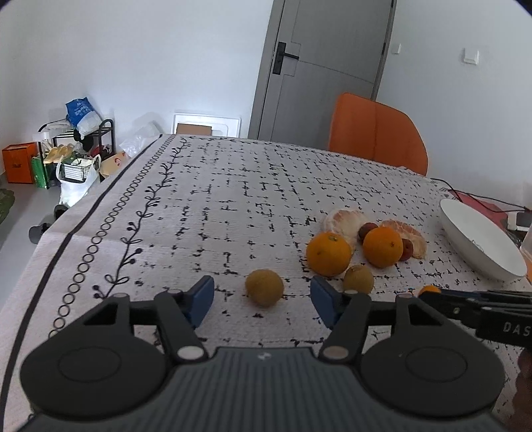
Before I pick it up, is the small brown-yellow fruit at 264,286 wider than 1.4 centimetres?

Yes

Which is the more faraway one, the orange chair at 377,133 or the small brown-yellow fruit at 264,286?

The orange chair lies farther out.

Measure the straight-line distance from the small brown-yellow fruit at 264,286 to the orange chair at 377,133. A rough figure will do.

~85 centimetres

